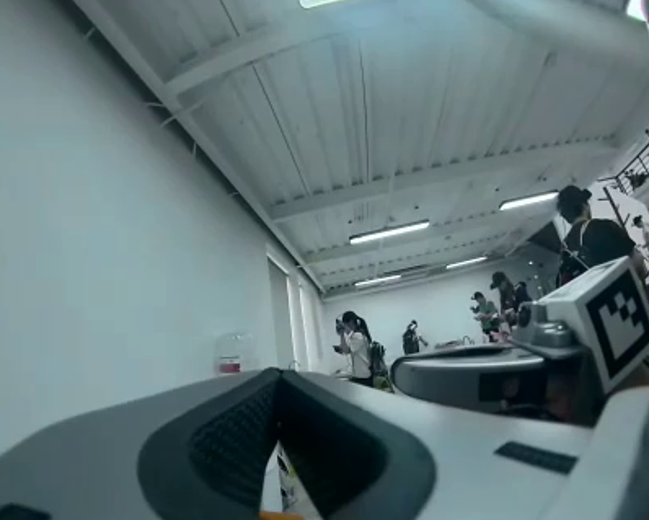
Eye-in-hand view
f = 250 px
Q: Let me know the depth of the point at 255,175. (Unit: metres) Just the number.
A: 2.324
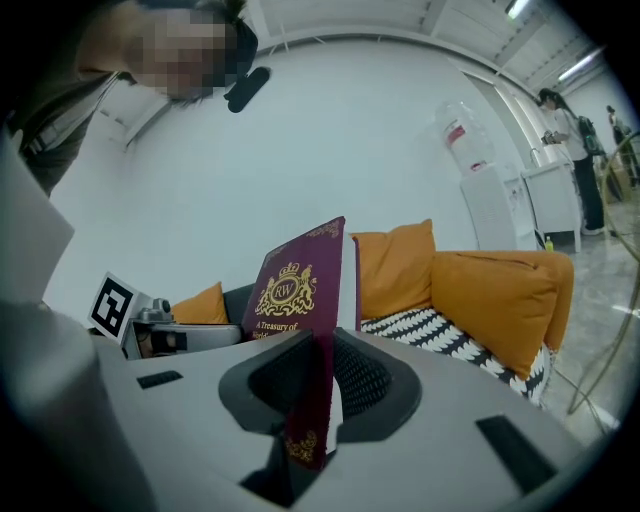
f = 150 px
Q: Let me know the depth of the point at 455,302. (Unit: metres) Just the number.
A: 0.285
